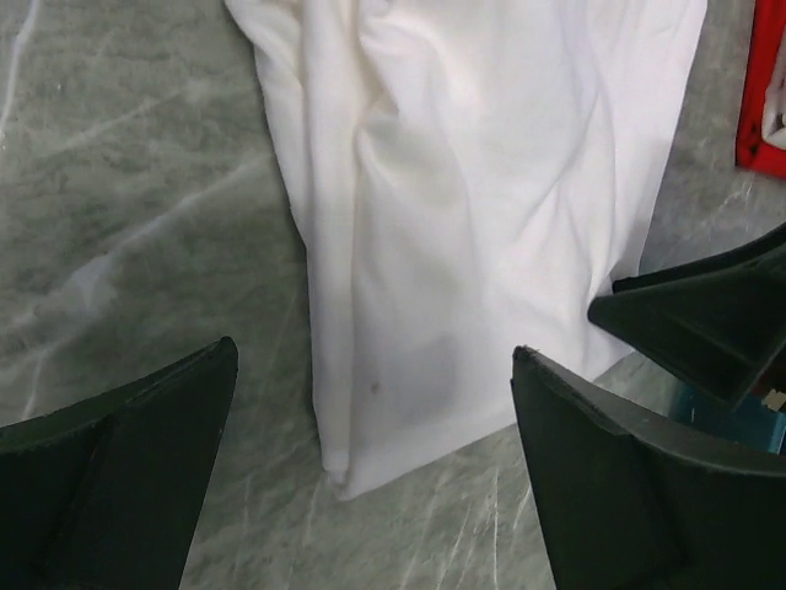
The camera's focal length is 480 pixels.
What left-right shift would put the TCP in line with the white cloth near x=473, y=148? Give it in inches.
Right: 1.4 inches.
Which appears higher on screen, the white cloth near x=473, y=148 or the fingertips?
The white cloth near x=473, y=148.
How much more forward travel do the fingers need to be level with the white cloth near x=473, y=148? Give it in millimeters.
77 millimeters.
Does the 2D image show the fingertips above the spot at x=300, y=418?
Yes.
